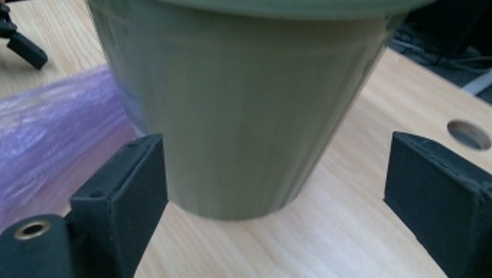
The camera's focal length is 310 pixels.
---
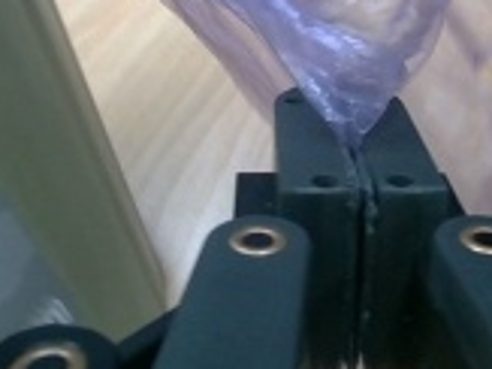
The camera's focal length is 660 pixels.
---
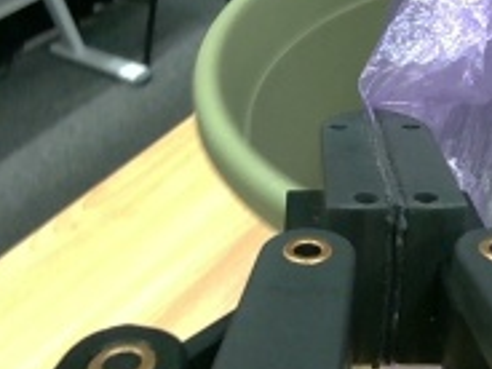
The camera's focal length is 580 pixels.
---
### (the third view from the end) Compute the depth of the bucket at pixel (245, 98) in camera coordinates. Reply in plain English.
148 mm from the camera.

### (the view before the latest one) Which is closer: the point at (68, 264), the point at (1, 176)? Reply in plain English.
The closer one is the point at (1, 176).

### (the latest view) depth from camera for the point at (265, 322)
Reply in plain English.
It's 63 mm away.

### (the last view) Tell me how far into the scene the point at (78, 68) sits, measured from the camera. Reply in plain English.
Its depth is about 2044 mm.

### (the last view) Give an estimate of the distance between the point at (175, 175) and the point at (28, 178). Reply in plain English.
I'd say 1274 mm.

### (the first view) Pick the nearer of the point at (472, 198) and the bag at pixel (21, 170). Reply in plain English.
That's the point at (472, 198).

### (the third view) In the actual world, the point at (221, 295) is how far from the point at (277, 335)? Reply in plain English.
I'd say 316 mm.

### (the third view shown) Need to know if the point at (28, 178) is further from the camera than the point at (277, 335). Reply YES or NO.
YES

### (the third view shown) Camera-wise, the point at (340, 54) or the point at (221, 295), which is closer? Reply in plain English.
That would be the point at (340, 54).

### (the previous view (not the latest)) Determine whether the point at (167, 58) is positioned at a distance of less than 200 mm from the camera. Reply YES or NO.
NO

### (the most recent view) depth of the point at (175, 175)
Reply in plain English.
About 472 mm.

